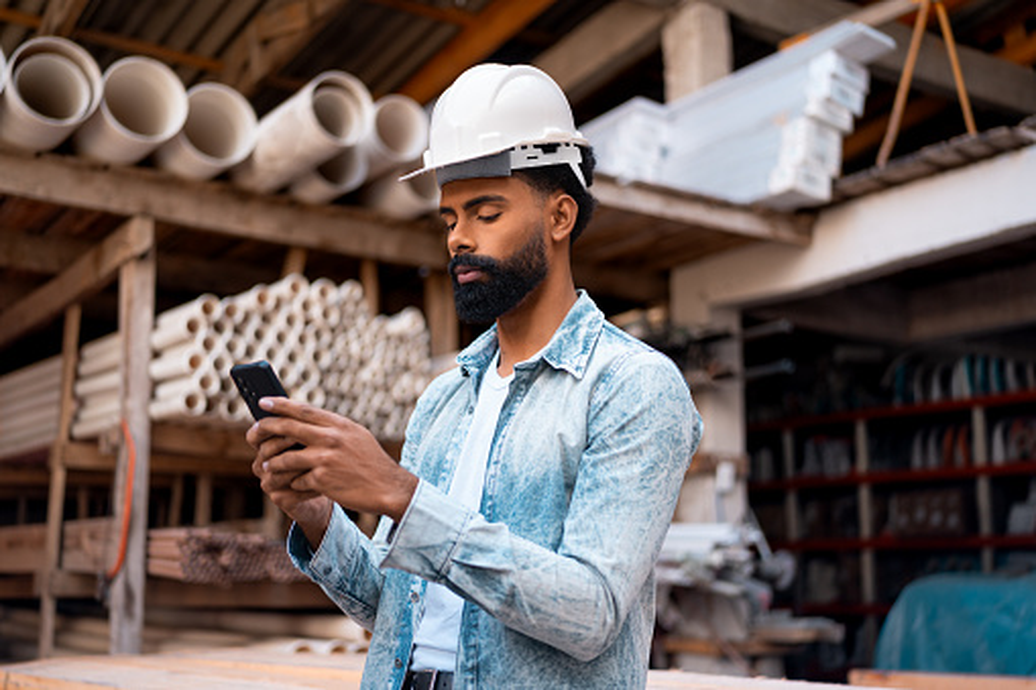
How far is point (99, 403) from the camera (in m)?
6.297
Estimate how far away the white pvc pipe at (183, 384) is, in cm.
550.0
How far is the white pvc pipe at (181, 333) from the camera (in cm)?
560.2
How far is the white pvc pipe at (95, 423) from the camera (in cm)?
624.2
